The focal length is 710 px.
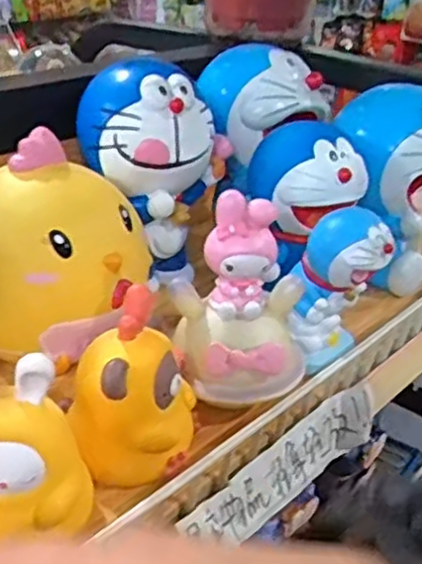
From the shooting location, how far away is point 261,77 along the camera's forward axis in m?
0.649

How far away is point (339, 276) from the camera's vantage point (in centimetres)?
50.1

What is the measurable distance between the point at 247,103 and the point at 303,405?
290 millimetres

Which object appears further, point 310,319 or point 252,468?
point 310,319

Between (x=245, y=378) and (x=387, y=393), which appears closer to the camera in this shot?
(x=245, y=378)

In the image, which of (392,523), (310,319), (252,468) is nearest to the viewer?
(392,523)

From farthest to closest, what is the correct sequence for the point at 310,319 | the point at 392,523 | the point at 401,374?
the point at 401,374 > the point at 310,319 > the point at 392,523

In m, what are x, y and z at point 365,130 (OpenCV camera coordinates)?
(0.139, -0.135, 0.663)

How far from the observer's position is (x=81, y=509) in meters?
0.375

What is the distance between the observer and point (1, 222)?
0.478 m

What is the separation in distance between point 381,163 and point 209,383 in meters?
0.266

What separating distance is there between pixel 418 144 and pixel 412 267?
111mm

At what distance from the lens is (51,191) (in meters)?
0.489

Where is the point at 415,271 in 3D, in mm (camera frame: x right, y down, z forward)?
(186, -8, 656)

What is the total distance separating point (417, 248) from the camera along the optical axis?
66.6 cm

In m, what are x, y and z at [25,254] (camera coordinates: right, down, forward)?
(-0.125, -0.018, 0.476)

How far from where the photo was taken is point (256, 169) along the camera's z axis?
620 millimetres

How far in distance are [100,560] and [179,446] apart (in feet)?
0.685

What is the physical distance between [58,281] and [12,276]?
0.102ft

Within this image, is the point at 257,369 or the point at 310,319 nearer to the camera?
the point at 257,369

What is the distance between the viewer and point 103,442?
1.326 feet

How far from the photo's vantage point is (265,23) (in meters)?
0.769

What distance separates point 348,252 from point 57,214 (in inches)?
7.78
